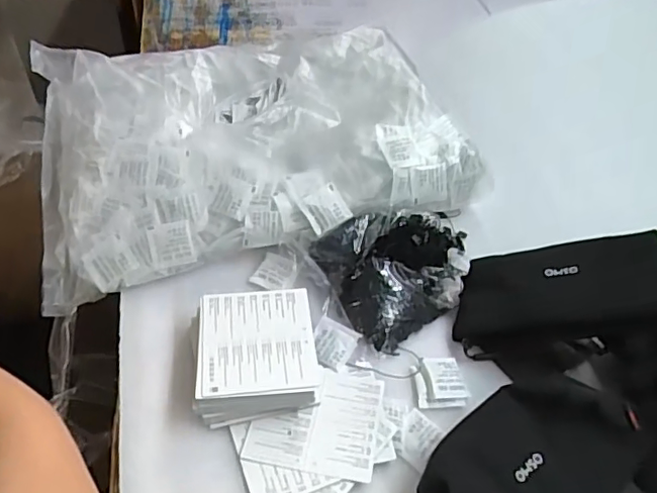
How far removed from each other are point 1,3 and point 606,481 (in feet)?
7.646

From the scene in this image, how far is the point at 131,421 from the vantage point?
44.9 cm

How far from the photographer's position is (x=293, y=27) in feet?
3.197

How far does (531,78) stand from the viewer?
1.047 metres

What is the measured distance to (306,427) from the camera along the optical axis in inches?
17.84

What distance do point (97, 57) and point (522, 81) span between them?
0.737 m

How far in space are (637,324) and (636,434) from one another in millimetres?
83

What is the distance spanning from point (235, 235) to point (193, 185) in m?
0.067

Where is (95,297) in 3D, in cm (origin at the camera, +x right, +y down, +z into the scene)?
(-22.2, 4.9, 54.0)

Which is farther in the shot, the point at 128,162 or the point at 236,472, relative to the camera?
the point at 128,162

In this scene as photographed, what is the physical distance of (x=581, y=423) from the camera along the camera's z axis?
0.431 metres

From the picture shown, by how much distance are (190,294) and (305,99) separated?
0.277m

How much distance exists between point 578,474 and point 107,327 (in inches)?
21.27

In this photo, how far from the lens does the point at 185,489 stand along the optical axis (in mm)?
418

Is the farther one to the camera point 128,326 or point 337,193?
point 337,193

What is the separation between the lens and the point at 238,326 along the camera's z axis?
481mm

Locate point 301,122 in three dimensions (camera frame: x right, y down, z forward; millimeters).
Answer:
(-30, -138, 633)

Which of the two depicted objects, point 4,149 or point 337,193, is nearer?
point 337,193

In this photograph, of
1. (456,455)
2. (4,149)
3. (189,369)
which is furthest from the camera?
(4,149)

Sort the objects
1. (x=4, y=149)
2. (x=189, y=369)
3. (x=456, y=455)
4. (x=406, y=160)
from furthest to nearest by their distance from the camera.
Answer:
(x=4, y=149)
(x=406, y=160)
(x=189, y=369)
(x=456, y=455)

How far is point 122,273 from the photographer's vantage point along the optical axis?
52.6 cm

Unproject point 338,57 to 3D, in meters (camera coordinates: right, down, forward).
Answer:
(0.013, -0.253, 0.758)

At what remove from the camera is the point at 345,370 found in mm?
495
